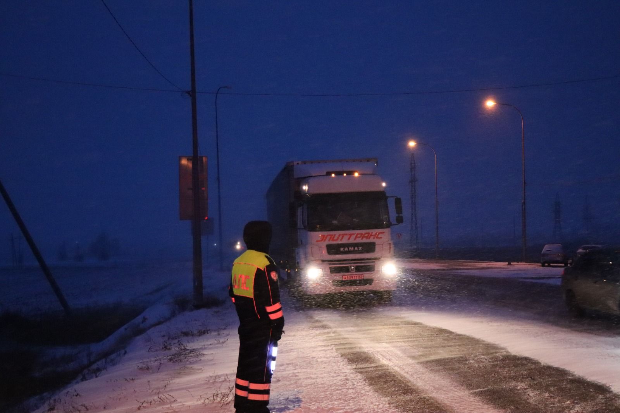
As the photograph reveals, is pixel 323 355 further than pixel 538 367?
Yes

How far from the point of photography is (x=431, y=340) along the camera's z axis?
9.72 metres

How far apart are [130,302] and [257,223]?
26.5 m

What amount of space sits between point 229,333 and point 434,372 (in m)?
5.75

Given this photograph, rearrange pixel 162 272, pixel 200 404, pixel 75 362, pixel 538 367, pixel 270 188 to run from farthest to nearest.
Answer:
pixel 162 272 > pixel 270 188 > pixel 75 362 > pixel 538 367 > pixel 200 404

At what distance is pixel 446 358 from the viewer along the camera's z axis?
26.8 feet

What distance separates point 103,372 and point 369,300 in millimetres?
9793

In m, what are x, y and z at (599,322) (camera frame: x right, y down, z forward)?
(5.80, 2.33, 11.36)

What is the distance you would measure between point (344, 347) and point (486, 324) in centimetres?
361

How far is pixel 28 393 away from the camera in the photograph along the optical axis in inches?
494

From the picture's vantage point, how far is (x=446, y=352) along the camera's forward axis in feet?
28.1

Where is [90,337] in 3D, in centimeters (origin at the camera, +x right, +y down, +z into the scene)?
(-784, 469, 2030)

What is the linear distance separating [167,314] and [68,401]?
1099 centimetres

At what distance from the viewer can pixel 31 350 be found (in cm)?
1805

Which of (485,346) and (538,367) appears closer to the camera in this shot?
(538,367)

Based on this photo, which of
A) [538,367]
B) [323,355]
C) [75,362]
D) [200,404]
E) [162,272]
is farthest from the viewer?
[162,272]

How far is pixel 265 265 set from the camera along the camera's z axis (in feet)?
16.0

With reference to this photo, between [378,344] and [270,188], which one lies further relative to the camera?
[270,188]

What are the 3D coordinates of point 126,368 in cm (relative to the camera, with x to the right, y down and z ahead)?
(-295, 260, 909)

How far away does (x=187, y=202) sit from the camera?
19.8 metres

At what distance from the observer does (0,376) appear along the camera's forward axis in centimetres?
1452

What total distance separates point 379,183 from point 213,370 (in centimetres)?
916

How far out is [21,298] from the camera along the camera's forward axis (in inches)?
1423
